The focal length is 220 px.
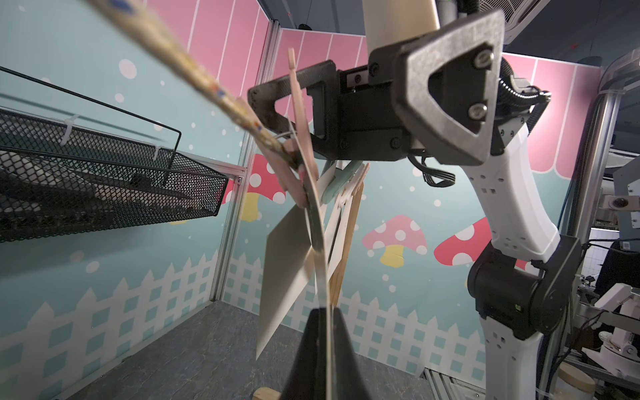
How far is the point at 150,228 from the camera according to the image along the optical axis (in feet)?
1.709

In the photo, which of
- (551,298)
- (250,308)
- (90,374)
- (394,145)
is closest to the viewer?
(394,145)

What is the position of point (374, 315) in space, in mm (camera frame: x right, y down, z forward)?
(167, 369, 726)

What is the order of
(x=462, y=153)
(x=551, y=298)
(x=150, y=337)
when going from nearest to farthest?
(x=462, y=153) < (x=551, y=298) < (x=150, y=337)

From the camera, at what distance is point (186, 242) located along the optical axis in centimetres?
64.0

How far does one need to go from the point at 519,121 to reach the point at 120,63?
607 millimetres

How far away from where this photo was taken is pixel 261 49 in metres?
0.779

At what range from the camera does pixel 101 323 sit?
45.4 cm

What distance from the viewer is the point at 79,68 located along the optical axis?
0.346 m

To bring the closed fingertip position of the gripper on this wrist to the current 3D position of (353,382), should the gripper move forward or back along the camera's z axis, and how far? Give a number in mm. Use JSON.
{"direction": "back", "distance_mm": 33}

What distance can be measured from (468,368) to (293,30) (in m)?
1.177

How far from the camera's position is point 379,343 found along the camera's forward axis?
72.1cm

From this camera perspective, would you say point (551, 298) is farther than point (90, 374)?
No

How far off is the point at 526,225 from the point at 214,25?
2.490ft

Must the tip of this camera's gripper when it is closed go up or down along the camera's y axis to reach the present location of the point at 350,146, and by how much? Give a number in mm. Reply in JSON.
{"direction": "up", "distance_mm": 85}

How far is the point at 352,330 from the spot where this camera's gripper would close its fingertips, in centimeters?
74.8

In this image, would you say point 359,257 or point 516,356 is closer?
point 516,356

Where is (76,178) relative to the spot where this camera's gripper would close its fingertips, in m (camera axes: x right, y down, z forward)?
(-0.249, -0.065, 0.129)

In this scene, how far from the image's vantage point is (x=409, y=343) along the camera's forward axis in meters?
0.704

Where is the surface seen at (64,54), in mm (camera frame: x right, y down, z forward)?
(-381, -191, 327)

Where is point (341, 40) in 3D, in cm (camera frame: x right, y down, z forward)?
(6.2, -48.7, 75.7)

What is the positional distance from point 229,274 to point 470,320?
2.650 ft

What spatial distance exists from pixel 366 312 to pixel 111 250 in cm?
68.6

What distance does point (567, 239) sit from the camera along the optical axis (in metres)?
0.317

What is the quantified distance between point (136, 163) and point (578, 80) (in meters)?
1.123

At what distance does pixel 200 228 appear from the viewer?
0.680 meters

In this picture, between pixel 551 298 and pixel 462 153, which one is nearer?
pixel 462 153
